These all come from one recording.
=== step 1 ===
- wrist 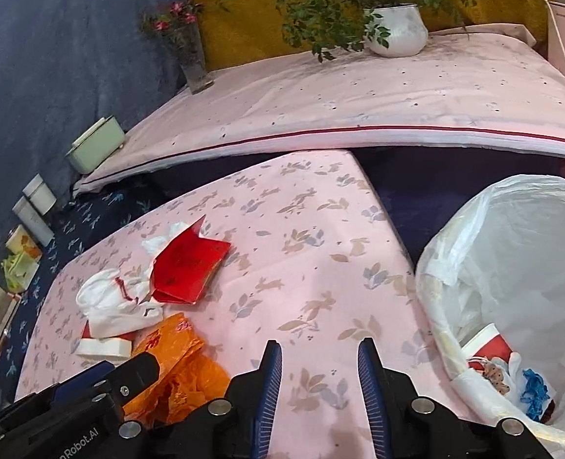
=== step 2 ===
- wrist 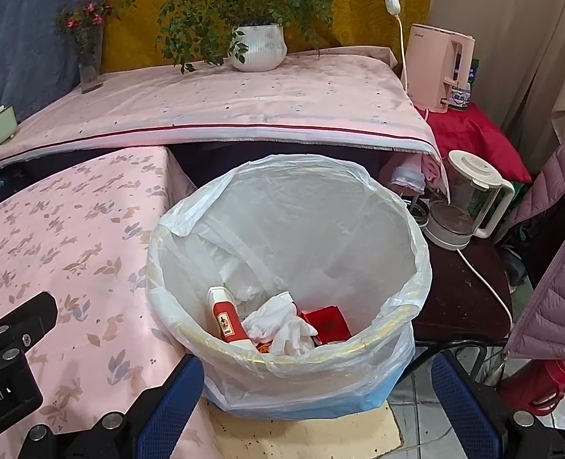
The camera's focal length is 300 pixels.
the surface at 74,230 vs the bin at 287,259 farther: The bin at 287,259.
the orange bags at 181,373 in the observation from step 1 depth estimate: 220 mm.
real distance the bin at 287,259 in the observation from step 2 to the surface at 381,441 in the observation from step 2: 295 mm.
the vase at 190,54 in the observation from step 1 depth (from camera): 1000 mm.
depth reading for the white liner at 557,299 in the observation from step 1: 259 mm.
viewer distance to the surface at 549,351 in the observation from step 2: 450 mm.
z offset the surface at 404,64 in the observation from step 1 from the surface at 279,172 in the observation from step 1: 128 mm.
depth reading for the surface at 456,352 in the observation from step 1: 156 mm.
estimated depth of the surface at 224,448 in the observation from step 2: 327 mm.
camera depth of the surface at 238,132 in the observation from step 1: 499 mm.
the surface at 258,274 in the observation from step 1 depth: 298 mm.
